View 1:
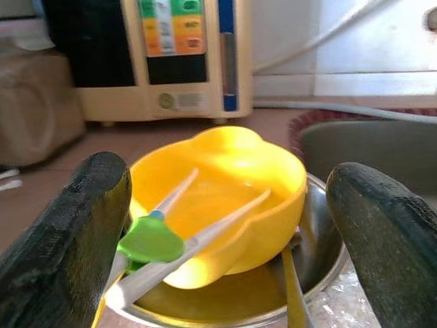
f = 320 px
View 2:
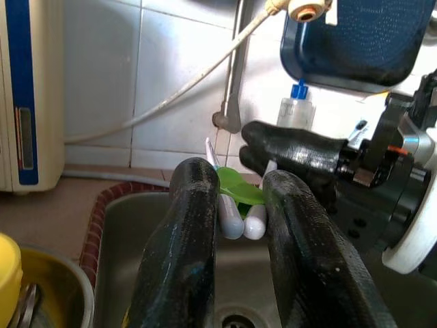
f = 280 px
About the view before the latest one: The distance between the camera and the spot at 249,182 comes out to 0.237 m.
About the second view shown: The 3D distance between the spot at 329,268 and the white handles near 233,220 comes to 0.034 m.
